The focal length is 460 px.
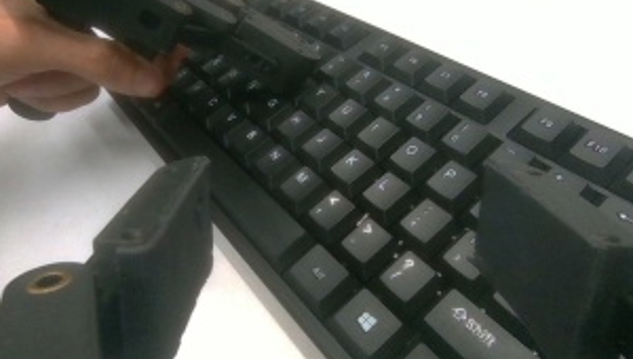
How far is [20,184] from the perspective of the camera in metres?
0.258

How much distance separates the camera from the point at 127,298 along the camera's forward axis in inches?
2.62

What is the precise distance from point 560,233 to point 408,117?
0.121 metres

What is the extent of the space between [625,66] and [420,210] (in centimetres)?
13.1

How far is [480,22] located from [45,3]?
0.701ft

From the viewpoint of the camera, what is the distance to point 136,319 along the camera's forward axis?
6.8 cm

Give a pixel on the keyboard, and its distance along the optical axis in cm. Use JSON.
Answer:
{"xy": [363, 165], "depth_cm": 18.1}

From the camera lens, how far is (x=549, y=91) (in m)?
0.211

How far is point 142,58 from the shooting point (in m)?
0.196

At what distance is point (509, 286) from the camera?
0.089 m

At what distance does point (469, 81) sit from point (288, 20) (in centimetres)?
11.9

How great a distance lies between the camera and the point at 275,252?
168mm

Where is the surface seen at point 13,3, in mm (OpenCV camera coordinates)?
(-122, -71, 177)

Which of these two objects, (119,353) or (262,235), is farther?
(262,235)

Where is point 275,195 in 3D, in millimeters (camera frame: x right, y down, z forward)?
(-17, 6, 190)

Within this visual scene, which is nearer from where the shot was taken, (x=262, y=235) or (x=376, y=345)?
(x=376, y=345)

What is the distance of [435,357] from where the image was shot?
133 millimetres

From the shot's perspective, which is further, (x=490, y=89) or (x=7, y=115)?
(x=7, y=115)
